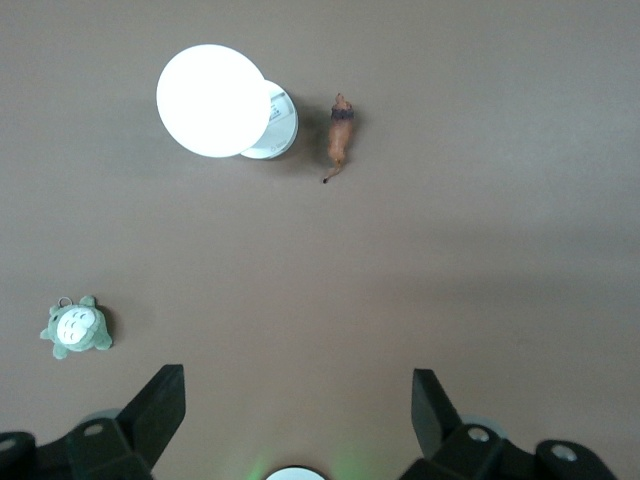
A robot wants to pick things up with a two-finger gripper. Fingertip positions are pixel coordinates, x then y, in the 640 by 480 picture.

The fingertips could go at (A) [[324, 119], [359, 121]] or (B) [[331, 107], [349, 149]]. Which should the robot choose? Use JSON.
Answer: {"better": "A", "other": "slips"}

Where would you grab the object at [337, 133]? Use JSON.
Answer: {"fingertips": [[322, 130], [357, 134]]}

